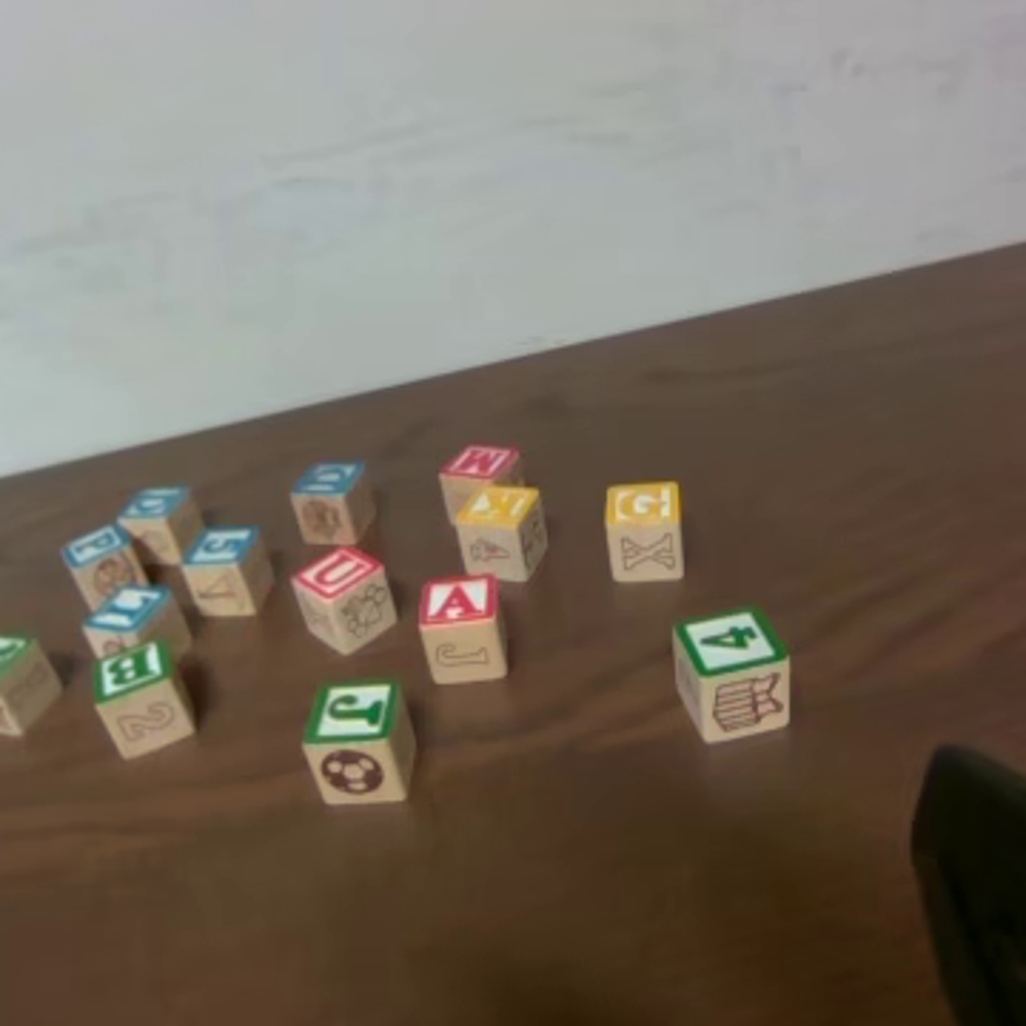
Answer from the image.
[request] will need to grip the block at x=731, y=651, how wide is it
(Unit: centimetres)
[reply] Something like 3.6 centimetres.
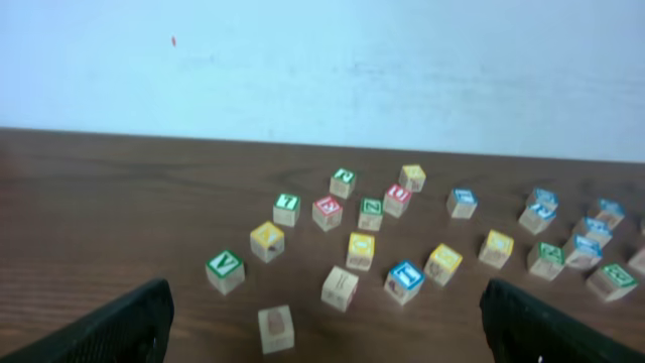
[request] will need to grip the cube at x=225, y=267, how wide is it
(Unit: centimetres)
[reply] Something like 4.2 centimetres.
